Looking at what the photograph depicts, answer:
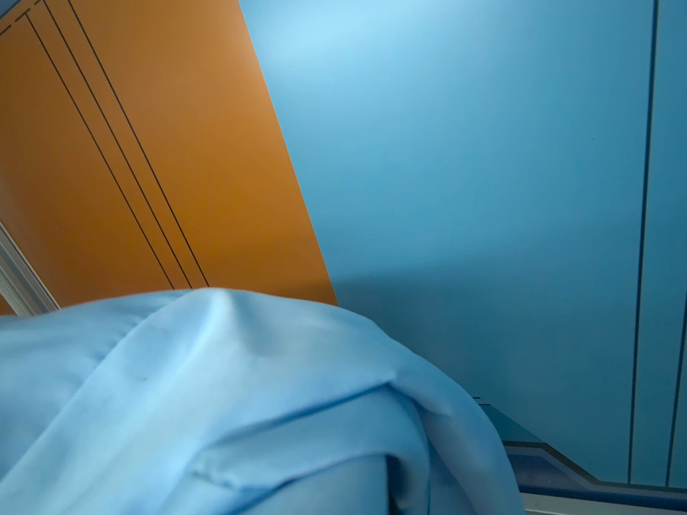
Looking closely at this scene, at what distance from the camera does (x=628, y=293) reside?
0.292m

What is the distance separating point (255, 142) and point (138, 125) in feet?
0.544

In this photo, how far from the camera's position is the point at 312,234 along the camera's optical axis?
36.3 centimetres

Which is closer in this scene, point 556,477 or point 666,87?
point 666,87

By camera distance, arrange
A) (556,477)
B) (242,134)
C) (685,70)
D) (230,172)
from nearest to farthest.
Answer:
(685,70) < (242,134) < (230,172) < (556,477)

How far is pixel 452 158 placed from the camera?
0.284 metres

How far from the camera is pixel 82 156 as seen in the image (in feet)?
1.351

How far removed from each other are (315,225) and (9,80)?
0.467 m

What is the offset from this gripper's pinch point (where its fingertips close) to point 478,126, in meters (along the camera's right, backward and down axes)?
(0.127, -0.171, -0.162)

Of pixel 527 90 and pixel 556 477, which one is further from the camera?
pixel 556 477

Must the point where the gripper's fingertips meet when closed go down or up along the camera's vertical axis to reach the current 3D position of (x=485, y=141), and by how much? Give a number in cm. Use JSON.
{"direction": "up", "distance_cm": 15.1}

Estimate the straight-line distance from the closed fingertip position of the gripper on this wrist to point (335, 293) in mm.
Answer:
295

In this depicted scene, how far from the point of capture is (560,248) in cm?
29.2

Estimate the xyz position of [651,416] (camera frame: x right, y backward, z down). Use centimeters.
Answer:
(35.8, -34.0, 17.3)

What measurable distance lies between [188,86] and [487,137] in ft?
1.076

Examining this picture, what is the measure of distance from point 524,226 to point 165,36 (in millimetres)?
427

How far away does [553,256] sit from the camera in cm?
29.6

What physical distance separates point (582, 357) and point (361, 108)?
359 mm

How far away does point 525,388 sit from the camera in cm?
37.0

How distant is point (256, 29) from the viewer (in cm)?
28.3

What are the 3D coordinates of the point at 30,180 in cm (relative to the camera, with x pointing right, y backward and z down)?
(-50.1, -46.1, -11.7)

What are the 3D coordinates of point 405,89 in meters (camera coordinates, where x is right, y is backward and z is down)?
(0.059, -0.270, -0.150)

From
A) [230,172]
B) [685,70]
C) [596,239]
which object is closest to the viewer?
[685,70]

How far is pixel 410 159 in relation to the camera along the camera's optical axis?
0.295 meters

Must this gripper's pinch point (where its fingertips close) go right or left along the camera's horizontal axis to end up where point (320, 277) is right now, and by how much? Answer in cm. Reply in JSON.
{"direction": "left", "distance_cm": 3.0}

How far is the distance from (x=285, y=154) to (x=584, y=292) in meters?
0.350
